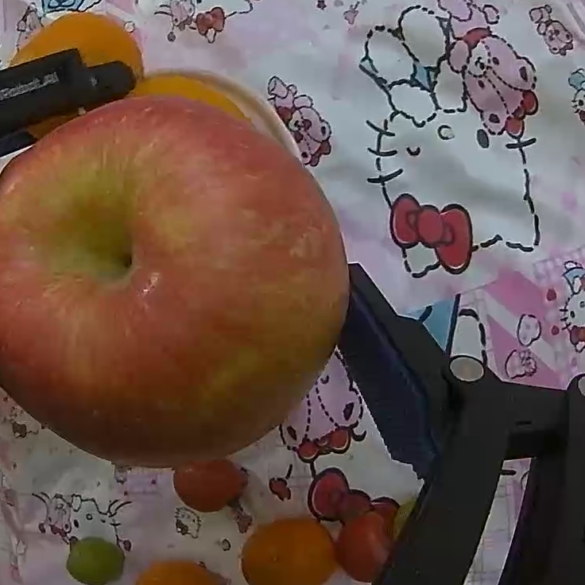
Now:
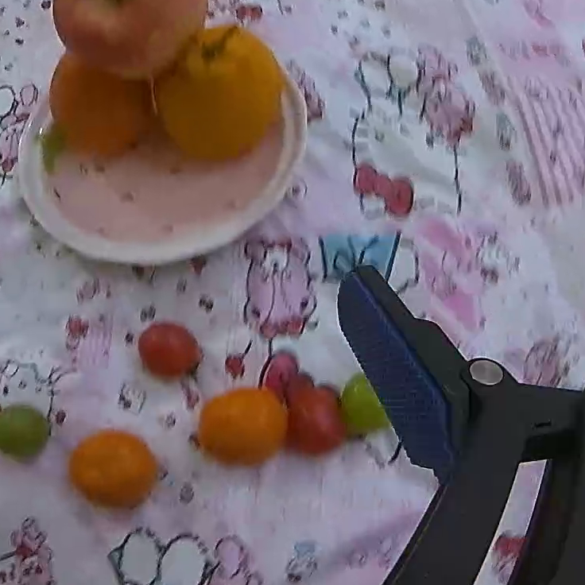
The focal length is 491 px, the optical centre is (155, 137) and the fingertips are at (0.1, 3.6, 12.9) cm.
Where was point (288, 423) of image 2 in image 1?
[335, 552]
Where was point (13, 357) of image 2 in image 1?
[76, 490]
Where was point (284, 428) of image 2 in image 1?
[332, 557]
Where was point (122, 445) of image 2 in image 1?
[179, 579]
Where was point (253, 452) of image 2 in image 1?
out of view
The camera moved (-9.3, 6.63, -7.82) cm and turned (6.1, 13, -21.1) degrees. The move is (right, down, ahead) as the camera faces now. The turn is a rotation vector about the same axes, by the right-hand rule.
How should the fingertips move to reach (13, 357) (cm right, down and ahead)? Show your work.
In image 1: (76, 490)
Lens distortion: too large to triangulate
Depth by eye ≈ 27.5 cm
Right of the camera ≈ -8.9 cm
Down from the camera ≈ 13.7 cm
Offset = (right, down, depth) - fingertips = (-8.9, 13.7, 27.5) - (0.1, 3.6, 12.9) = (-9.0, 10.1, 14.6) cm
Between the fingers? no
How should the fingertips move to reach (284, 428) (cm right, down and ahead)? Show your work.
In image 1: (332, 557)
Lens distortion: too large to triangulate
Depth by eye ≈ 20.5 cm
Right of the camera ≈ 6.4 cm
Down from the camera ≈ 14.4 cm
Offset = (right, down, depth) - fingertips = (6.4, 14.4, 20.5) - (0.1, 3.6, 12.9) = (6.3, 10.8, 7.6) cm
Between the fingers? no
